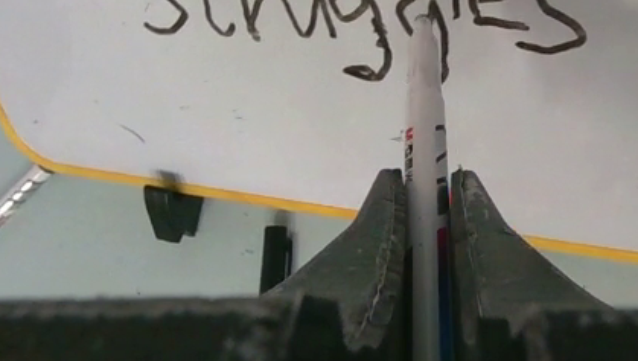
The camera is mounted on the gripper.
Input: Guess how far the spot at pixel (5,154) is from the lens. No need to be exact. Answer in a sentence.
Output: I'd estimate 41 cm.
Input: Guess how far the spot at pixel (495,242) is from the lens. No need to be exact. Answer in a sentence.
Output: I'd estimate 10 cm.
Input: Guess how far the spot at pixel (449,262) is from the lens. No need to be exact. Answer in a sentence.
Output: I'd estimate 9 cm.
